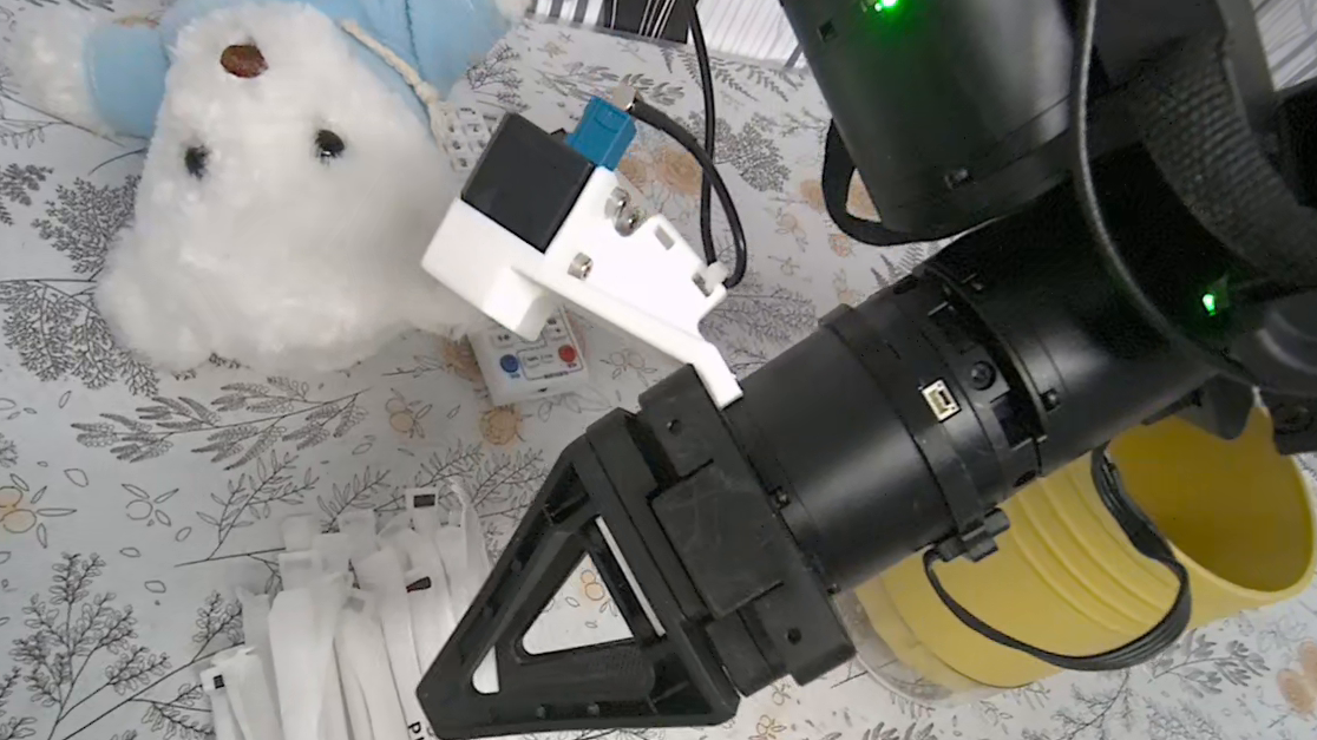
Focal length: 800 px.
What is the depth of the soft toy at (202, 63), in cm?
32.8
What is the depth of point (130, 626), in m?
0.277
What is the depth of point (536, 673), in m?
0.204
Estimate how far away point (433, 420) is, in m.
0.356
